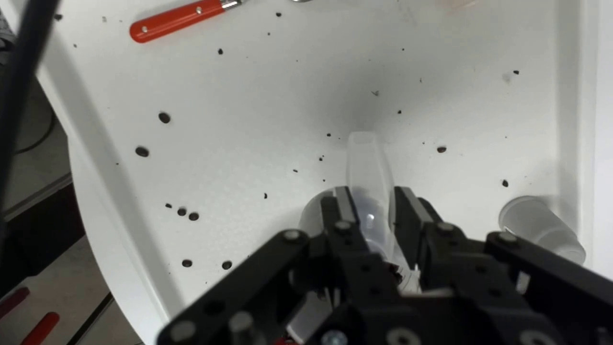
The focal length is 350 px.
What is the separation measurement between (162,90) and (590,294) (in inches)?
12.77

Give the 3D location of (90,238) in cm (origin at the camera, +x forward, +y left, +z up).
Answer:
(38.7, 23.7, -7.3)

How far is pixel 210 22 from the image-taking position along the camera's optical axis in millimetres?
298

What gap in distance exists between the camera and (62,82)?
1.042 feet

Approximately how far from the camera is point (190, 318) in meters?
0.09

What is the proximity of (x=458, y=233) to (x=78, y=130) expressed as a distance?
34.1cm

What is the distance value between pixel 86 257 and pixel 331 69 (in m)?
1.38

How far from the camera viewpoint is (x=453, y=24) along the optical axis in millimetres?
292

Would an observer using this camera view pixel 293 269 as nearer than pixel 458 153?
Yes

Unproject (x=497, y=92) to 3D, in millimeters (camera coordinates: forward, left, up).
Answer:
(309, -168, 70)

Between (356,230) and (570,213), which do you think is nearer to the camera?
(356,230)

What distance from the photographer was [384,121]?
0.32 meters

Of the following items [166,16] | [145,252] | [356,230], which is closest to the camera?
[356,230]

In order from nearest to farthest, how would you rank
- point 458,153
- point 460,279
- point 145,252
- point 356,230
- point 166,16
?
point 460,279 → point 356,230 → point 166,16 → point 458,153 → point 145,252

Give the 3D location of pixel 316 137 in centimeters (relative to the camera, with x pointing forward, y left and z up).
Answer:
(33.0, -1.0, 3.3)

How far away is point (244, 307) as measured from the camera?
89mm

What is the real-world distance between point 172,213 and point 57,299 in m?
1.41

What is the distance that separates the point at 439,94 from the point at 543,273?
0.23m

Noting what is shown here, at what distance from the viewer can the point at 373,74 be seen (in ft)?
1.01

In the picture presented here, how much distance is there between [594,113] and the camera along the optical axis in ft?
1.03

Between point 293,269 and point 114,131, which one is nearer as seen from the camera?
point 293,269

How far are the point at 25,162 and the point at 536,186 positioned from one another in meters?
1.40

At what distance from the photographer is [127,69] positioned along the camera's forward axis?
1.032ft
